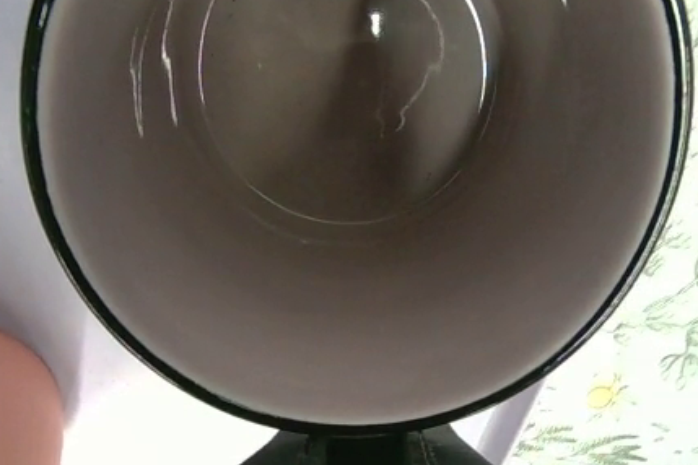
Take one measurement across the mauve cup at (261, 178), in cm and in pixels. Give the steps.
Real span ≈ 9.1 cm
Edges: (30, 178), (677, 178)
Span in pixels = 677 - 30 = 647 px
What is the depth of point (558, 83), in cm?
11.6
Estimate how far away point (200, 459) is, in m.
0.235
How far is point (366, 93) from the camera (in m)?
0.161
